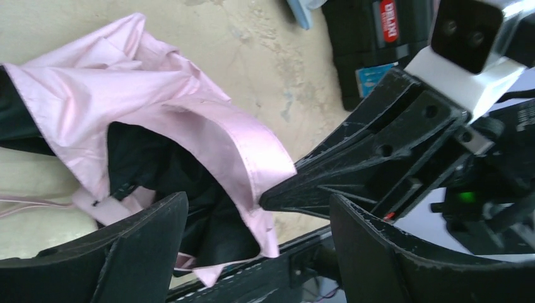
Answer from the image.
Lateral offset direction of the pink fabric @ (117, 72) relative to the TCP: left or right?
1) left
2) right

1

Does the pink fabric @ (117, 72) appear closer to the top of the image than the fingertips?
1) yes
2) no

1

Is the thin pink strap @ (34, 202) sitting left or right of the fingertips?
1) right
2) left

2

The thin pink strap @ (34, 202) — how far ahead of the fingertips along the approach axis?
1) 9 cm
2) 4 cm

2

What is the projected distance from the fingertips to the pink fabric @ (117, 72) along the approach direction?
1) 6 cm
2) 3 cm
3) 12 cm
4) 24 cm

3

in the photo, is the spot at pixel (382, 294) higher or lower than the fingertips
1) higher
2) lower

2

